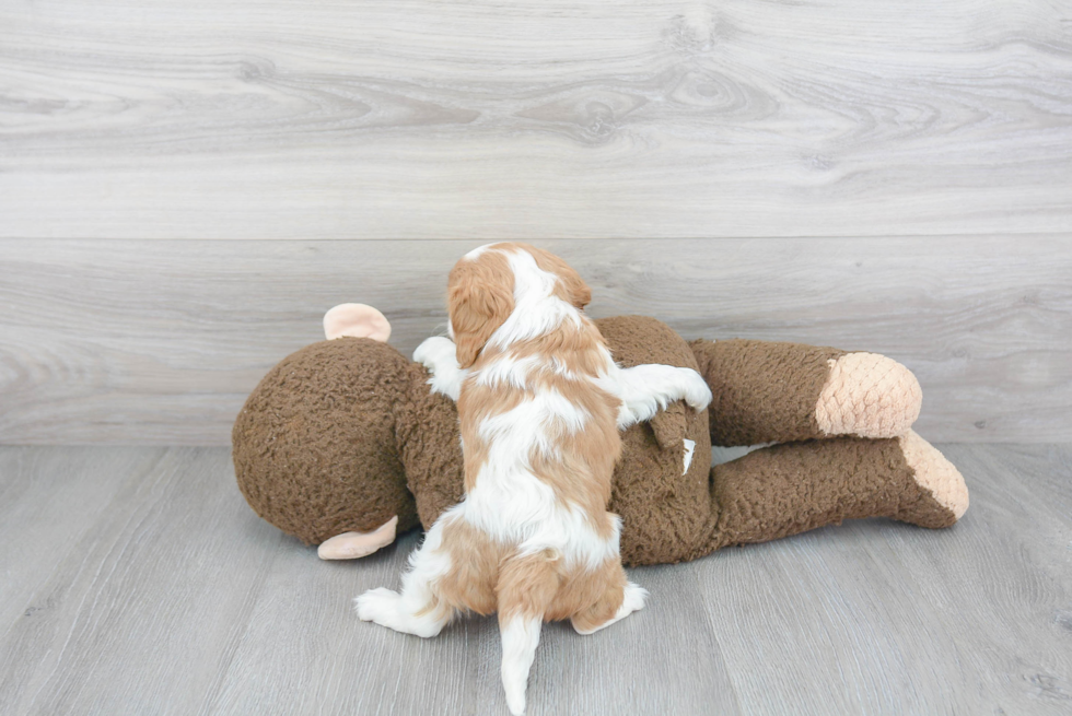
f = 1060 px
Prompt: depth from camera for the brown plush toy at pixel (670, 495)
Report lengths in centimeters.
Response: Depth: 86.4 cm.

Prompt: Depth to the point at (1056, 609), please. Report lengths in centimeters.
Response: Somewhere near 82.1 cm.

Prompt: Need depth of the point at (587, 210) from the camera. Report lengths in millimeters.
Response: Maybe 967 mm.

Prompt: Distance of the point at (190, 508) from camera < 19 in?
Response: No.

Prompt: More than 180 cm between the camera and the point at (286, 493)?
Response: No.

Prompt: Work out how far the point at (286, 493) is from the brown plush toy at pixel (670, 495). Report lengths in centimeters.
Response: Just about 31.2 cm.

